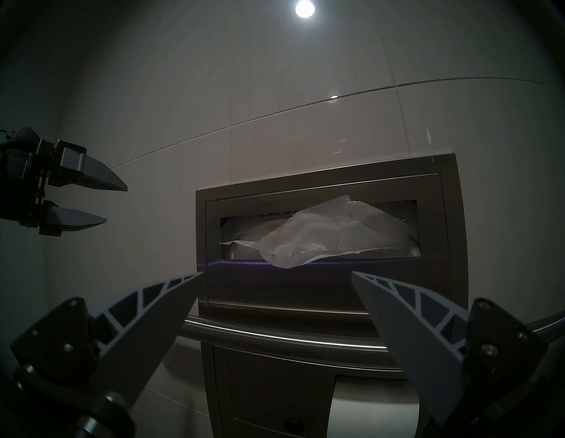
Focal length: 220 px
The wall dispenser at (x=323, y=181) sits 33 cm from the camera.
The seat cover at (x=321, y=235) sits 31 cm from the camera.
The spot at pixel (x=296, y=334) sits 28 cm from the camera.
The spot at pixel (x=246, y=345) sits 28 cm from the camera.
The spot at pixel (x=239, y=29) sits 43 cm from the camera.
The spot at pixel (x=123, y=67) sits 62 cm from the camera.
